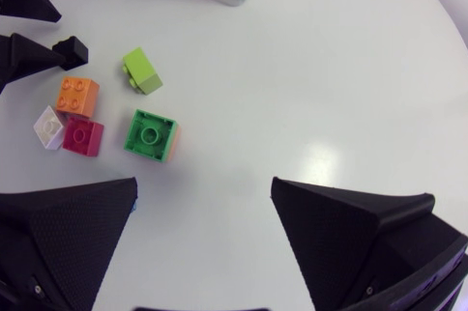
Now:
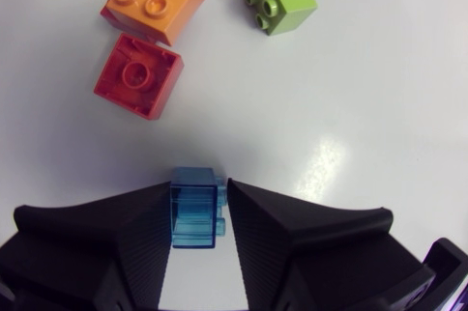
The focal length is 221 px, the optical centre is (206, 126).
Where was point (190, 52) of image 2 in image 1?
[106, 118]
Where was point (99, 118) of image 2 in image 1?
[69, 164]
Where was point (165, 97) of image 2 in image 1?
[95, 146]
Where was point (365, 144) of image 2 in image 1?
[235, 145]
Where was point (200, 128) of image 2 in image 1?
[118, 160]
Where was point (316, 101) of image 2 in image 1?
[184, 127]
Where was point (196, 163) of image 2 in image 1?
[121, 180]
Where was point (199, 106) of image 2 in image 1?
[116, 147]
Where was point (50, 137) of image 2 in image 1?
[46, 180]
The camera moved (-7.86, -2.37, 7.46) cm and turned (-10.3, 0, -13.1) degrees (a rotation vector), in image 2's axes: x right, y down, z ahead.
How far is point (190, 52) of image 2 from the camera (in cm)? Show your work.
Match in image 1: (106, 118)
Lens distortion: too large to triangulate
Depth by eye: about 11.4 cm
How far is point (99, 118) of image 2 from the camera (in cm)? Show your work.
Match in image 1: (69, 164)
Lens distortion: too large to triangulate
Depth by eye: about 11.6 cm
